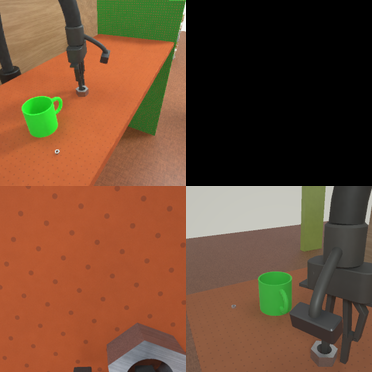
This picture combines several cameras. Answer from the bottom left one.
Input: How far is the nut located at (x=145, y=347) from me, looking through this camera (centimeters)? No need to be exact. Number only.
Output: 10
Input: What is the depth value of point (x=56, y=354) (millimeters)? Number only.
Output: 130
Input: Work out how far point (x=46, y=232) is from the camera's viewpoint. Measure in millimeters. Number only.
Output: 114
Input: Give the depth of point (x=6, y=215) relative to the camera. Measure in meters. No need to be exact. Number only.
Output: 0.11
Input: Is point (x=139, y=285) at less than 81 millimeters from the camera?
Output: no
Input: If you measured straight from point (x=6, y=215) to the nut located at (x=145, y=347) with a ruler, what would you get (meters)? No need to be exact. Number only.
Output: 0.10
